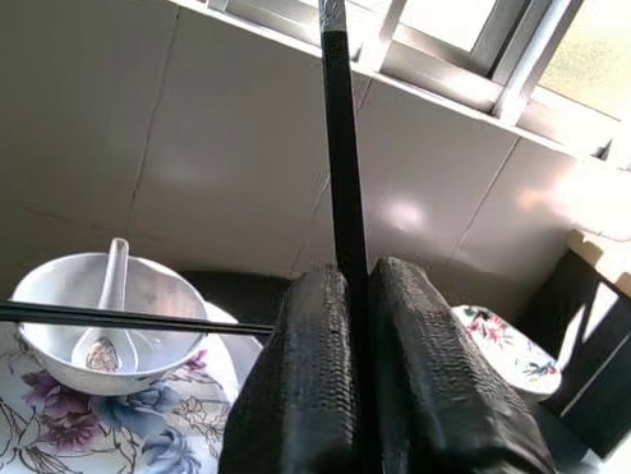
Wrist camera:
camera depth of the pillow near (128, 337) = Not in the image.
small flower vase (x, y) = Small flower vase not found.
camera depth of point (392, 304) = 3 in.
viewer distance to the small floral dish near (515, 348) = 23 in.
